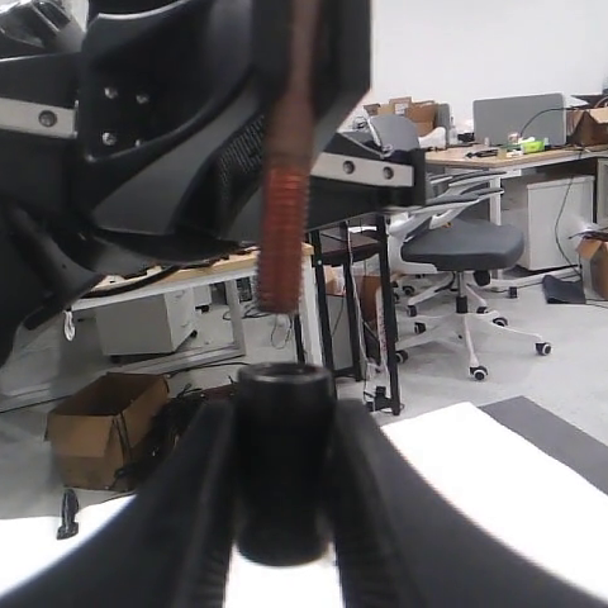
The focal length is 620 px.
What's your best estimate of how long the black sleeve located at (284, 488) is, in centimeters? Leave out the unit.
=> 3.4
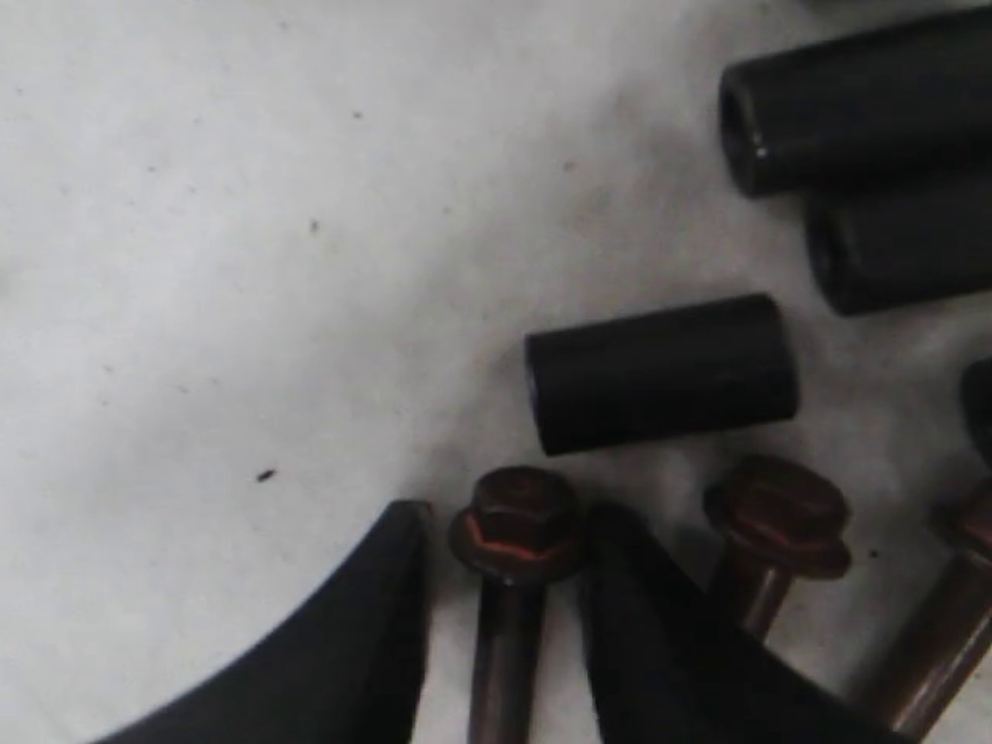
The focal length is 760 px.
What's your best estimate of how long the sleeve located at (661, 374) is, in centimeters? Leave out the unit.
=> 3.2
